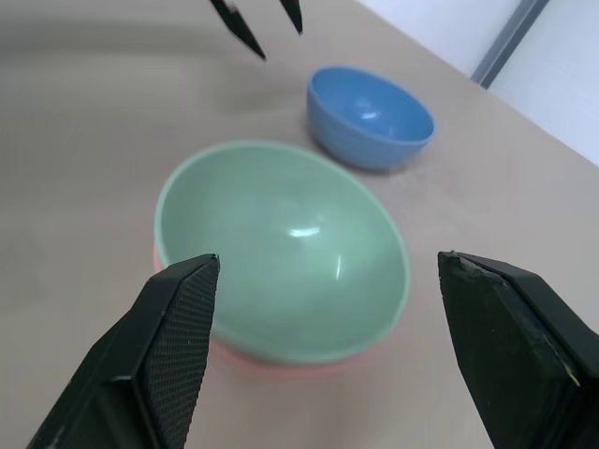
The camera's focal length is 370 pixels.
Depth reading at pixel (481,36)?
80.9 centimeters

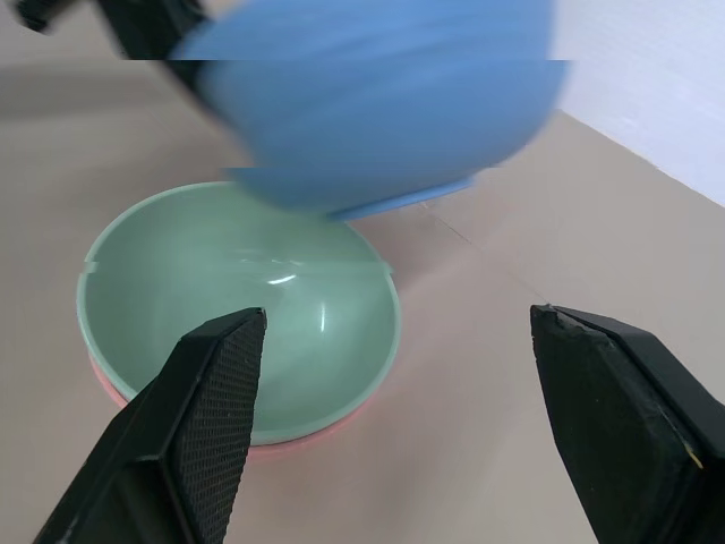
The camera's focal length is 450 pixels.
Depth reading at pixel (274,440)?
14.9 centimeters

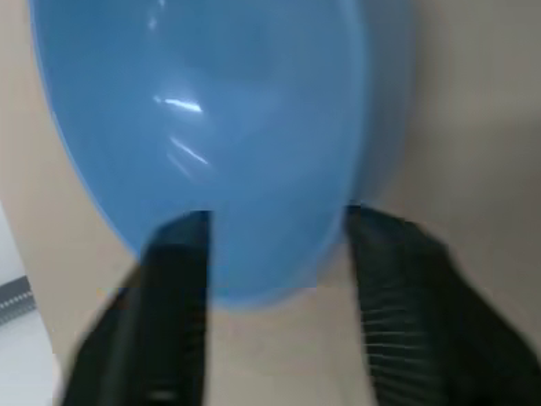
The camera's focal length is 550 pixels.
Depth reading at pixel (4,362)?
63.9 centimeters

